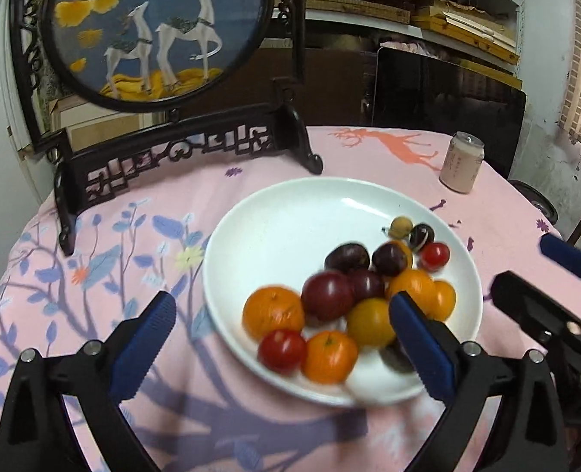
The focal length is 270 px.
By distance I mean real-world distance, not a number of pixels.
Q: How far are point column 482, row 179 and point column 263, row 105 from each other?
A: 432 millimetres
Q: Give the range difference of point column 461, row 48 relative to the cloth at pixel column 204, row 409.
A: 682 millimetres
